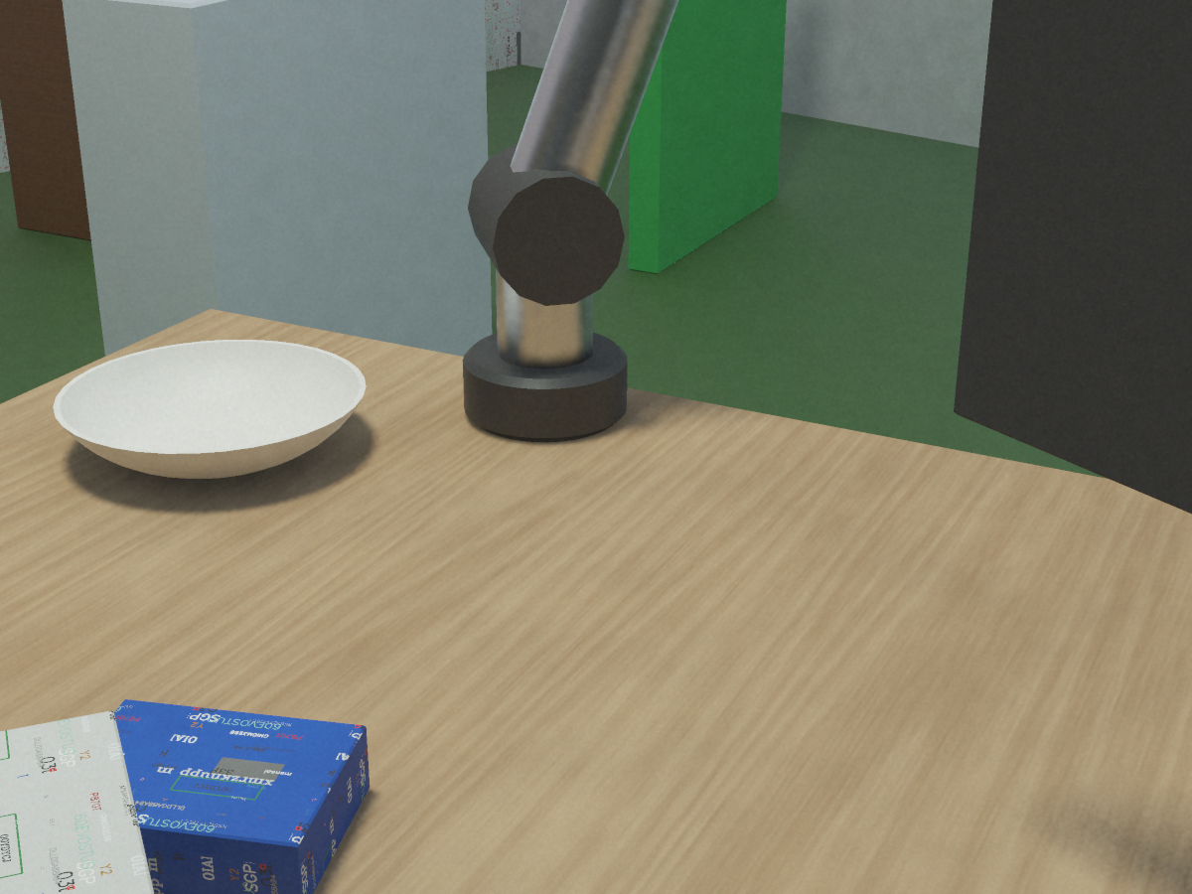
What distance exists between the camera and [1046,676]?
66.1 centimetres

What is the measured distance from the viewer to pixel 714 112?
3401 millimetres

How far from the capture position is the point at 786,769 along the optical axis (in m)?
0.603

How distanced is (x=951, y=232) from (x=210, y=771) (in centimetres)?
318.7

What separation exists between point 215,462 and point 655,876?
0.337 meters

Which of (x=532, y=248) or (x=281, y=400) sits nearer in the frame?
(x=532, y=248)

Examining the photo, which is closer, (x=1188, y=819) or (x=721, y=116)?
(x=1188, y=819)

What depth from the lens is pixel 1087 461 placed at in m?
0.495

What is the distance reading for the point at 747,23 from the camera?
3.468m

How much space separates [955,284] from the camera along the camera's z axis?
3.249m

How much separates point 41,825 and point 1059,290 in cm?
31.9

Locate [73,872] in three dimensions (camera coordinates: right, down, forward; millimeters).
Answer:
(-133, 108, 429)

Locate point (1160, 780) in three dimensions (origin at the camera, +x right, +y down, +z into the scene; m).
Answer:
(0.200, 0.118, 0.598)

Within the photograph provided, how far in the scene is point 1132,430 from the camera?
47.8 cm

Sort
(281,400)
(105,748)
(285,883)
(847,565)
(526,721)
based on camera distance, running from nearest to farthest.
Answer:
(105,748) < (285,883) < (526,721) < (847,565) < (281,400)

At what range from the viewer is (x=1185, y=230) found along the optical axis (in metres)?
0.448

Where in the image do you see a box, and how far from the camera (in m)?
[239, 796], 0.543 m

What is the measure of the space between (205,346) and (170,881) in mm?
432
